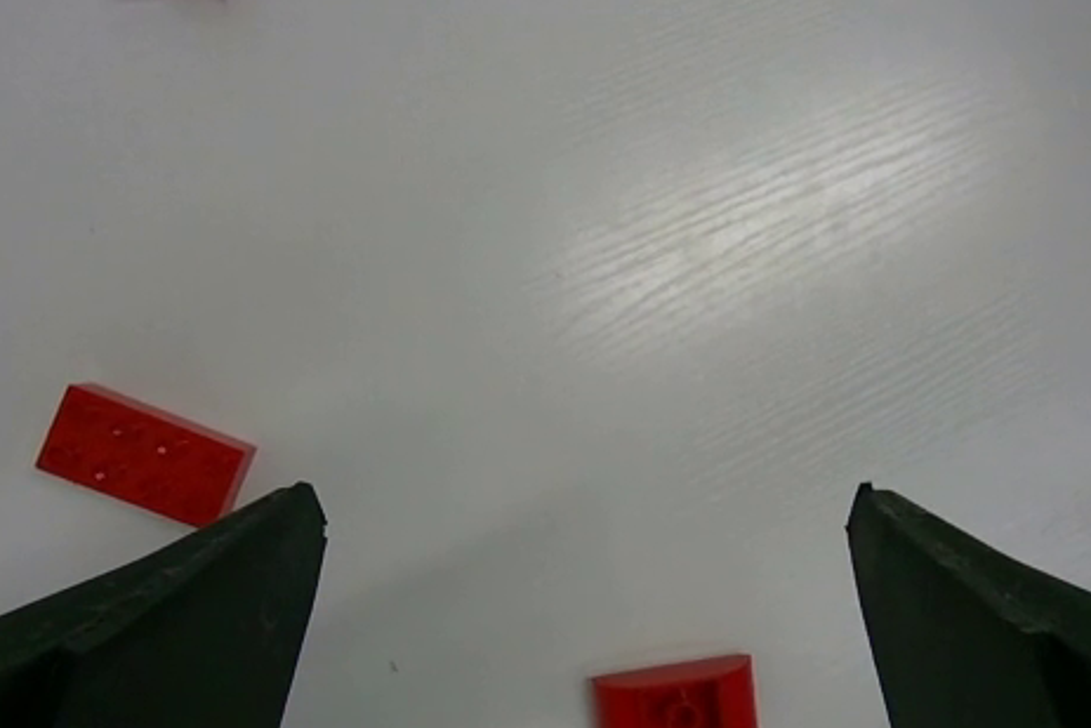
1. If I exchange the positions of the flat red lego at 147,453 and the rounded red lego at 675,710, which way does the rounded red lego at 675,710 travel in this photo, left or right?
left
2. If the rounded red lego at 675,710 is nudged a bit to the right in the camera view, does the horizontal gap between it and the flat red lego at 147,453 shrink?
no
